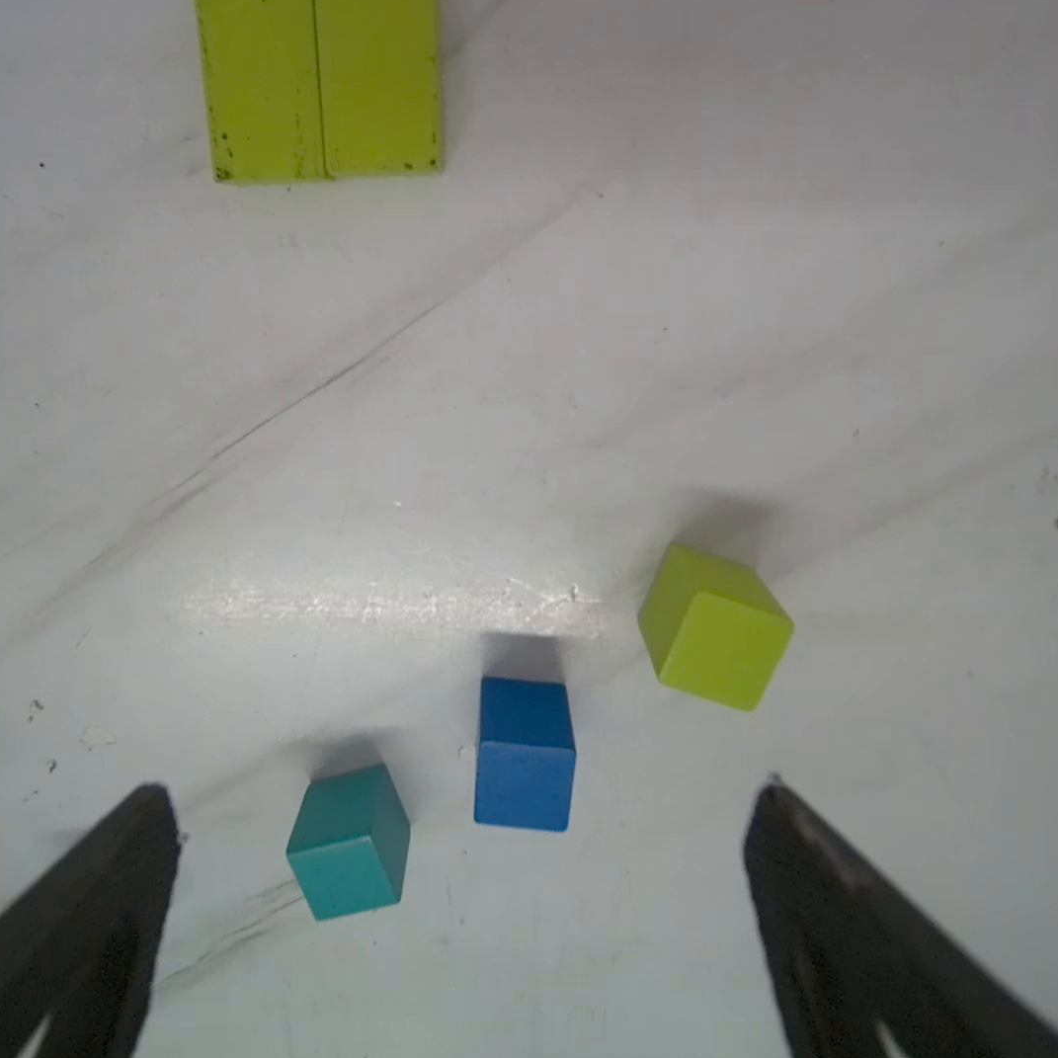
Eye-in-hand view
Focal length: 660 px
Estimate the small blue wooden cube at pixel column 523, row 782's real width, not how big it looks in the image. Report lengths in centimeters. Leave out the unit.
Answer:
2.9
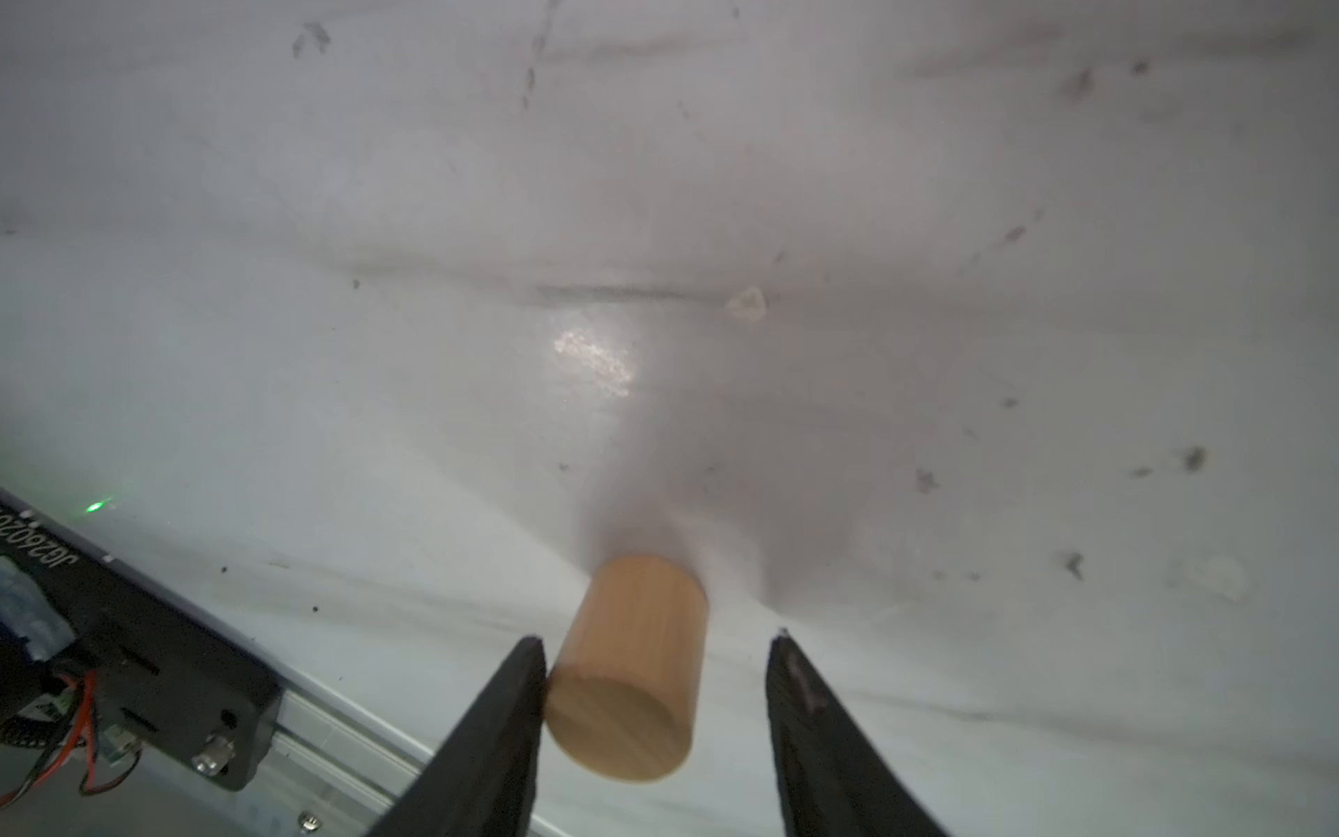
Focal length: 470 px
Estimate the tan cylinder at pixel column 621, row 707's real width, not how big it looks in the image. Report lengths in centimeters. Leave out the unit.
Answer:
2.7
